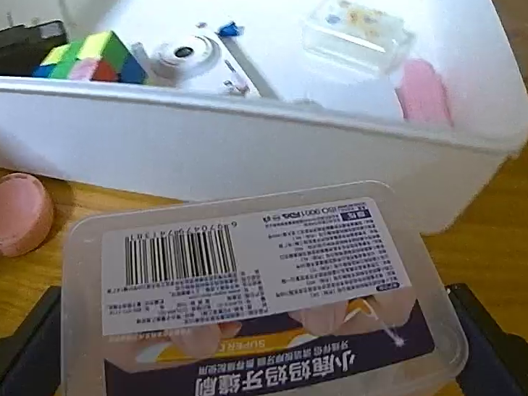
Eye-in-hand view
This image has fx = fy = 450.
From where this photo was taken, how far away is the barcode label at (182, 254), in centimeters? Looks like 10.1 cm.
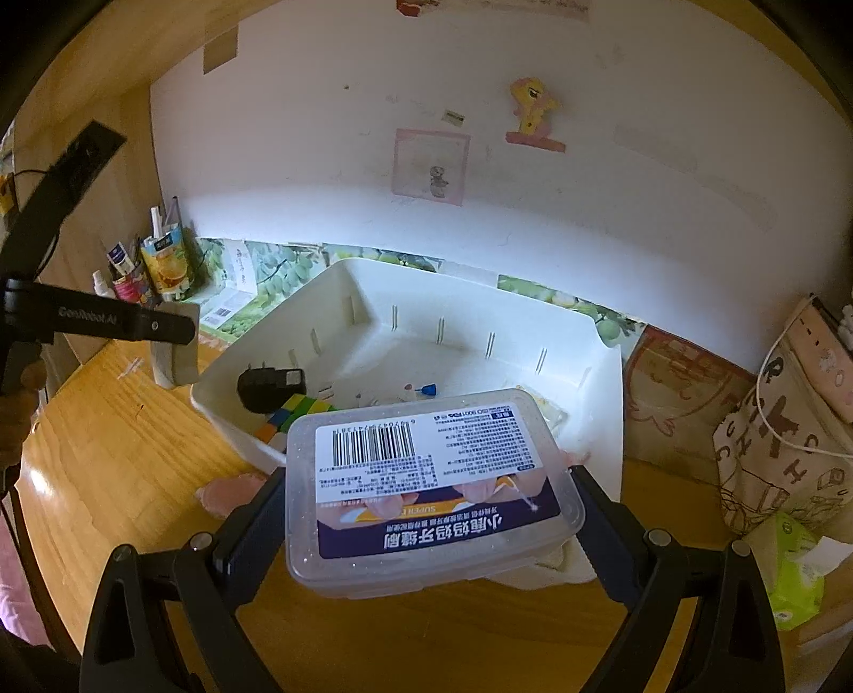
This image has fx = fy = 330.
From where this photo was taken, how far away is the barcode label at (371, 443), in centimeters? Looks like 10.2 cm.
